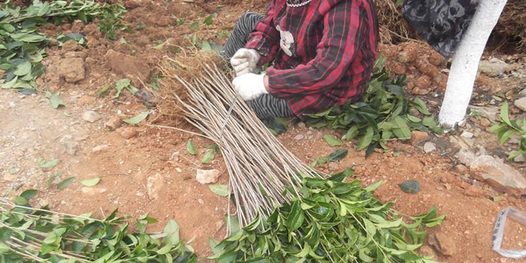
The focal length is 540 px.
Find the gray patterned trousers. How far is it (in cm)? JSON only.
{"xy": [238, 43], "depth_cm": 189.8}
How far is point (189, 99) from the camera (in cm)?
170.4
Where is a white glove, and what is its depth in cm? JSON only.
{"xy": [250, 86], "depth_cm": 158.1}
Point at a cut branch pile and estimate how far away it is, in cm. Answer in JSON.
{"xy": [238, 139], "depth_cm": 156.0}
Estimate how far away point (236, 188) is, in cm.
145.9
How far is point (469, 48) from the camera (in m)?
1.467
